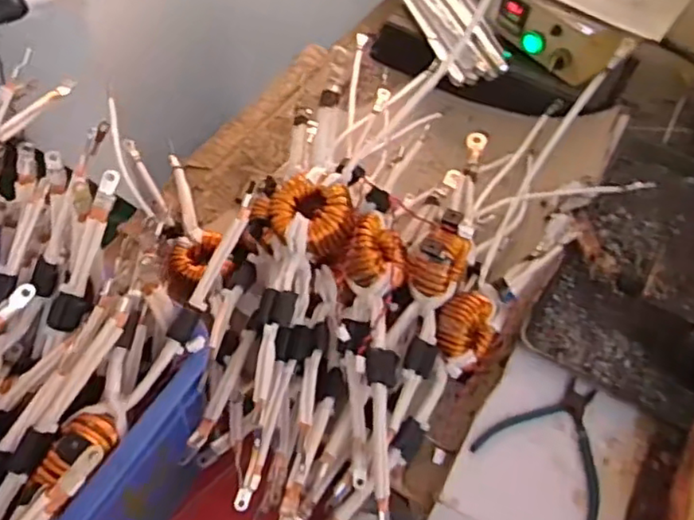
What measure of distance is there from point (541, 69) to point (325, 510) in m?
0.67

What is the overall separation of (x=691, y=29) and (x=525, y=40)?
11.85 inches

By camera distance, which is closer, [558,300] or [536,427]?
[536,427]

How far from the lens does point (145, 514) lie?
59.9cm

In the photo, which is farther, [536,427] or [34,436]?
[536,427]

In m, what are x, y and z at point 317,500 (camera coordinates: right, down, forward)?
(-0.027, 0.226, 0.580)

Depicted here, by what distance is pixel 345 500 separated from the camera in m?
0.58

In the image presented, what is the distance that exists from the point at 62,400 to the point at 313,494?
24.4cm

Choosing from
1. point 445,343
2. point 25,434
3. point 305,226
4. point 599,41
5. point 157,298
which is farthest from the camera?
point 599,41

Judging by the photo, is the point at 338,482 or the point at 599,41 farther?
the point at 599,41

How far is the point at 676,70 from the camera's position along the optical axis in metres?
1.00

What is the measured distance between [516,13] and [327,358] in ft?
1.98

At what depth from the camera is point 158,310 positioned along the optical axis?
0.51 meters

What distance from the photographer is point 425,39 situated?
0.93 m

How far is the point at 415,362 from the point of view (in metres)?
0.60

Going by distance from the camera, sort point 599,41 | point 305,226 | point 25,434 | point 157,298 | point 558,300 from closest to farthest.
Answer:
point 25,434
point 157,298
point 305,226
point 558,300
point 599,41

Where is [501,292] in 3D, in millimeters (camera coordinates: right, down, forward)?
(162, 34, 648)

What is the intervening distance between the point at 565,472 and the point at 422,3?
696 mm

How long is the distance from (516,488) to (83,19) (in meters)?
1.15

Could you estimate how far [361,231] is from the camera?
59.5 cm

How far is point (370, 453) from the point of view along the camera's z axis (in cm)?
53.6

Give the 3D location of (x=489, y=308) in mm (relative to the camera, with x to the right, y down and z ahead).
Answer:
(144, 49, 625)

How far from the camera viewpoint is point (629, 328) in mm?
693
